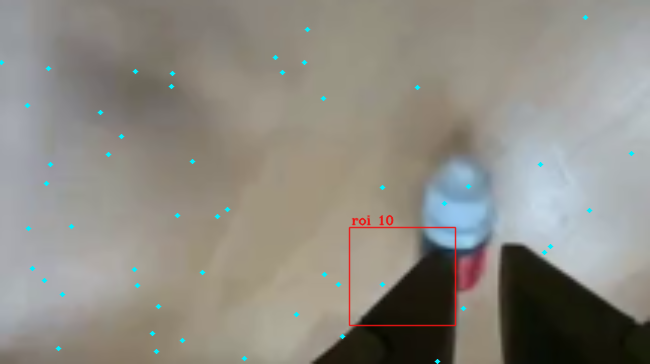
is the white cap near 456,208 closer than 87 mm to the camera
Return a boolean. False
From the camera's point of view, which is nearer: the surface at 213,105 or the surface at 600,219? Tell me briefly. The surface at 213,105, I think.
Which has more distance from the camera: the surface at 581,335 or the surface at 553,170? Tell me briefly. The surface at 553,170.
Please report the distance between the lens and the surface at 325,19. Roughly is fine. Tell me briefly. It's about 113 mm away.
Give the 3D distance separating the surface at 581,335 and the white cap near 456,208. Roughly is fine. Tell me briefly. It comes to 80 mm.
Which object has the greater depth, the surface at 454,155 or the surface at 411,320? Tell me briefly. The surface at 454,155 is further away.
